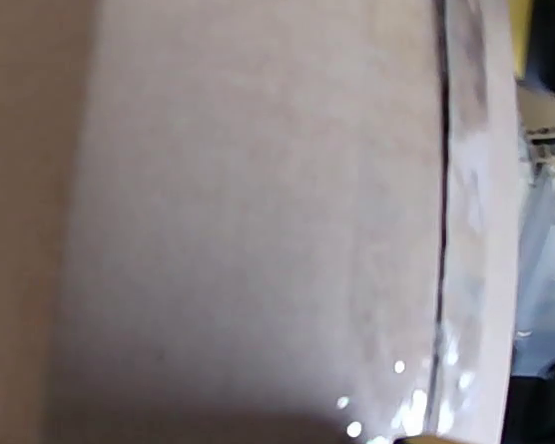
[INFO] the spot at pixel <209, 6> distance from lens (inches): 4
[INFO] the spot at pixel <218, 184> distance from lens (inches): 3
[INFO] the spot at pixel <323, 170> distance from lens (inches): 4
